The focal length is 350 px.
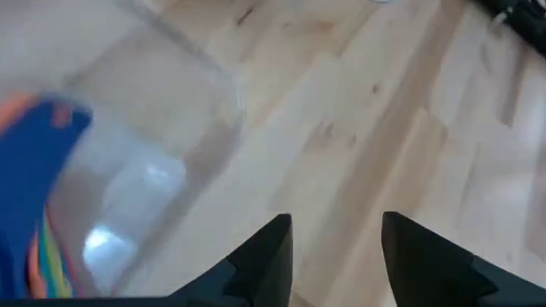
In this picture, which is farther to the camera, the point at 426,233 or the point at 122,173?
the point at 122,173

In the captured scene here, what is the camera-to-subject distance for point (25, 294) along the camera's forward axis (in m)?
0.17

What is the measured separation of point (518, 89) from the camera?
1.602ft

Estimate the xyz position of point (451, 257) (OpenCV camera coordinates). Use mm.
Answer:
(37, 22, 69)

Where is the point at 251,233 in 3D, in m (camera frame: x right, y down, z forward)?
(-0.016, 0.062, 0.272)

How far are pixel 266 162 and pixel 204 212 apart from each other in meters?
0.07

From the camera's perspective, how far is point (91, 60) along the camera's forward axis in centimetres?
28.8

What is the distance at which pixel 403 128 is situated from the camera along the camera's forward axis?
14.75 inches

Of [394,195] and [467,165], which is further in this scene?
[467,165]

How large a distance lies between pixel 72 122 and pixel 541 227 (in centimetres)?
47.9

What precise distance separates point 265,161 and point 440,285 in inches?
9.44

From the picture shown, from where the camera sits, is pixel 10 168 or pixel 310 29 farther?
pixel 310 29

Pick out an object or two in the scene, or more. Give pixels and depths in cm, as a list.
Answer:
- measuring cups (7, 203): 17.2 cm

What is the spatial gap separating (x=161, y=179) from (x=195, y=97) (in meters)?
0.08

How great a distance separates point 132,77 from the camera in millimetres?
293

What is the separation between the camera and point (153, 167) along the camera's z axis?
0.882 feet

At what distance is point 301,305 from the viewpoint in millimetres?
261

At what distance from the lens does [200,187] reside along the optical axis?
10.80 inches
